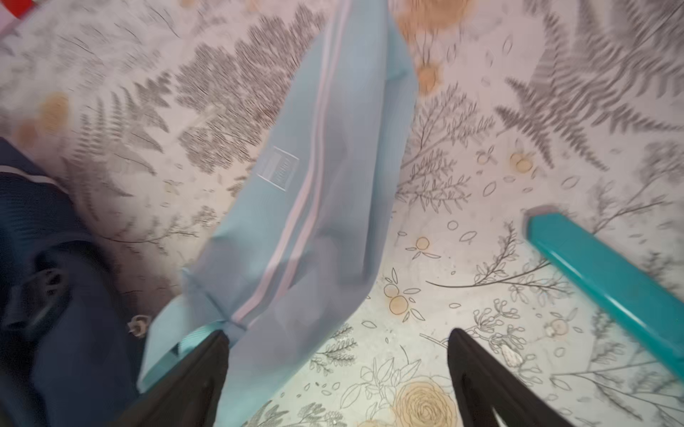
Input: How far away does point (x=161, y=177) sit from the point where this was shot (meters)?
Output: 0.209 m
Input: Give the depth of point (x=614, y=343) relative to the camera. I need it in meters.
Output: 0.138 m
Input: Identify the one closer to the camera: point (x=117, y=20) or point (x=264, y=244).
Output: Point (x=264, y=244)
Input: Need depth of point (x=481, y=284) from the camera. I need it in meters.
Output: 0.153 m
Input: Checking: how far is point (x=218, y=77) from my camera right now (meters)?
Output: 0.204 m
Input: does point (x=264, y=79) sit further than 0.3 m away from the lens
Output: No
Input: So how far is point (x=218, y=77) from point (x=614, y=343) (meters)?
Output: 0.322 m
